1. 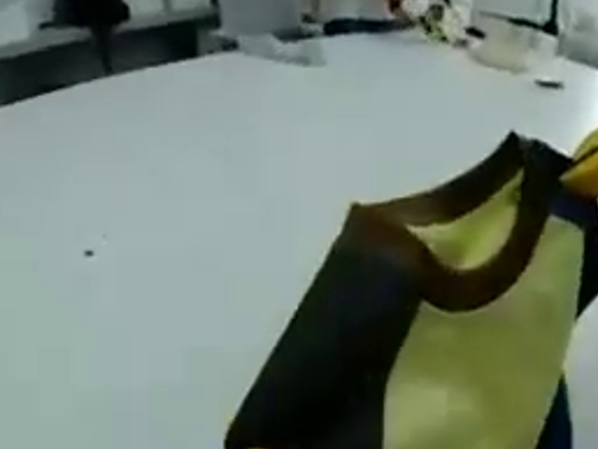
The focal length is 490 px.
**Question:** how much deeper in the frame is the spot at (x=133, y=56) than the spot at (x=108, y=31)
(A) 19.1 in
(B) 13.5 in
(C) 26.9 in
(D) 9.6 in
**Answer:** (C) 26.9 in

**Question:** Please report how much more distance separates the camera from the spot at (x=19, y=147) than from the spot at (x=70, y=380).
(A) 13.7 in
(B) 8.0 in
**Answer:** (A) 13.7 in

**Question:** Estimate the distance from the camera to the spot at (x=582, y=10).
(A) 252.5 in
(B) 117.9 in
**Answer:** (B) 117.9 in

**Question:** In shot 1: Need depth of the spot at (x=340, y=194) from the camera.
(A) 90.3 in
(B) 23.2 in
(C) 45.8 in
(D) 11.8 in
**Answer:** (B) 23.2 in

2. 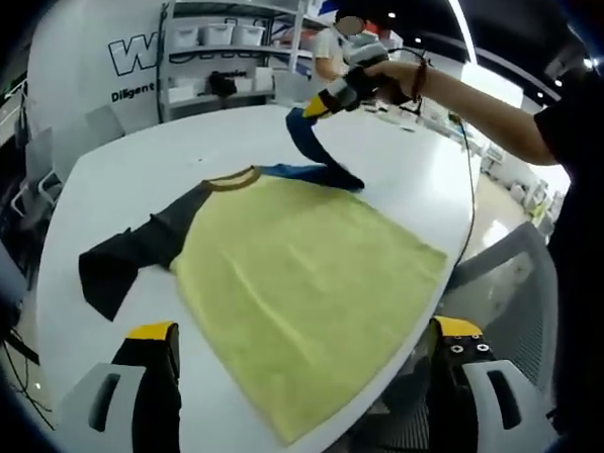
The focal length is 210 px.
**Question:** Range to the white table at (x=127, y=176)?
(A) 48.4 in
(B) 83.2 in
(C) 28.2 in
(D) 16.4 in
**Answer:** (D) 16.4 in

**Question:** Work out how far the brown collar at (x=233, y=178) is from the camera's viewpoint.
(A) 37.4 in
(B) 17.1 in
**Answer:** (B) 17.1 in

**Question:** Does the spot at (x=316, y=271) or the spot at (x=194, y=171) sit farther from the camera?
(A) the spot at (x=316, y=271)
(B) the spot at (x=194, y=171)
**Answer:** (B) the spot at (x=194, y=171)

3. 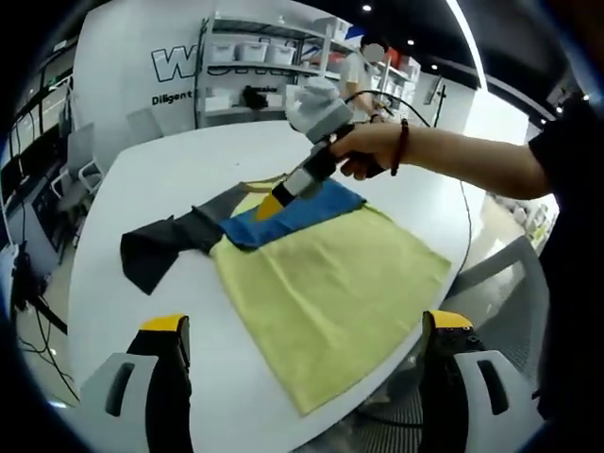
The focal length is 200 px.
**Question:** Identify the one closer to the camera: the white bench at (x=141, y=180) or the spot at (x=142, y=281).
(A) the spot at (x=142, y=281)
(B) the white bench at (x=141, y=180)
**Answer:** (A) the spot at (x=142, y=281)

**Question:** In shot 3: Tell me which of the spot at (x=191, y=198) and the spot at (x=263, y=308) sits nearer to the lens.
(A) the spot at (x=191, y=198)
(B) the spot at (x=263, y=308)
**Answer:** (B) the spot at (x=263, y=308)

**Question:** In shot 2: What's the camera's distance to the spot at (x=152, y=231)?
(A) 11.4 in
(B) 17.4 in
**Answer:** (A) 11.4 in

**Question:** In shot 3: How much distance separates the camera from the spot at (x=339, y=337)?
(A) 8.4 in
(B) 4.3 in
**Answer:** (A) 8.4 in

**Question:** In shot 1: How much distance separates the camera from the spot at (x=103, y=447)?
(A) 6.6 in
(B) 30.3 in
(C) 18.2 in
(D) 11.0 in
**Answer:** (D) 11.0 in

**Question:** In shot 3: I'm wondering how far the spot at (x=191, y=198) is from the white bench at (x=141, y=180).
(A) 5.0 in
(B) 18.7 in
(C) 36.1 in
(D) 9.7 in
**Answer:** (D) 9.7 in

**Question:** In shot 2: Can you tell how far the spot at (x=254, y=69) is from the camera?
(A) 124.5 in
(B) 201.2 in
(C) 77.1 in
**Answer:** (C) 77.1 in

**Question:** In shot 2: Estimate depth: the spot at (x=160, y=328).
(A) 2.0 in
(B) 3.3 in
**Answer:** (B) 3.3 in

